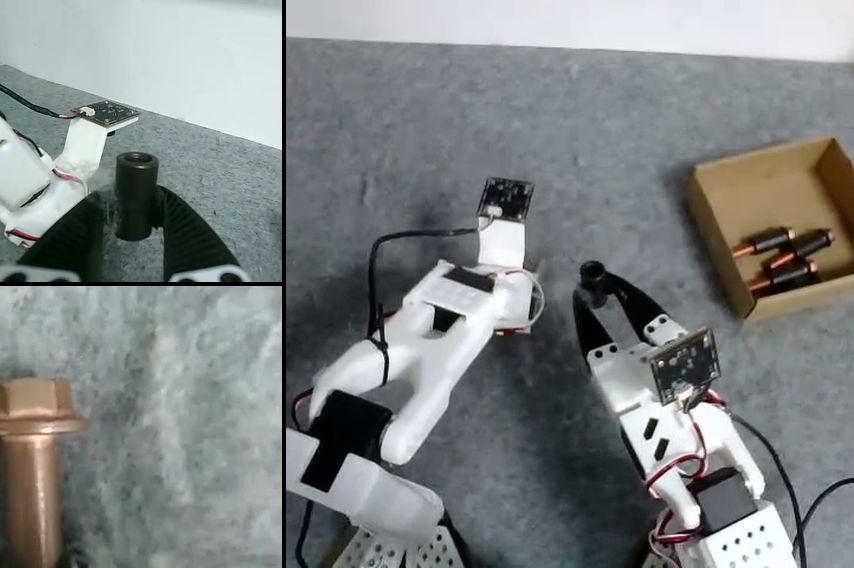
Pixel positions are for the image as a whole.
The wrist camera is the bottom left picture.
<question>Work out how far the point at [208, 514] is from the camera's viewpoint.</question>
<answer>Estimated at 12.3 centimeters.</answer>
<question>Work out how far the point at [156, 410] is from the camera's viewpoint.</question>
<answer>Estimated at 12.2 centimeters.</answer>
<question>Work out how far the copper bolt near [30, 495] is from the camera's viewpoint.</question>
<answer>Estimated at 10.7 centimeters.</answer>
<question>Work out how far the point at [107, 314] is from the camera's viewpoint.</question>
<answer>Estimated at 12.2 centimeters.</answer>
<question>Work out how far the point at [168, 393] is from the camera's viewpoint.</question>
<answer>Estimated at 12.3 centimeters.</answer>
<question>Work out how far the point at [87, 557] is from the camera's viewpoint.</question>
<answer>Estimated at 11.5 centimeters.</answer>
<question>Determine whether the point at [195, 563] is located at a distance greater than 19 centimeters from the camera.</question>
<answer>nope</answer>
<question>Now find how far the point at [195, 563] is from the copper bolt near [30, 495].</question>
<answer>3.6 centimeters or so.</answer>
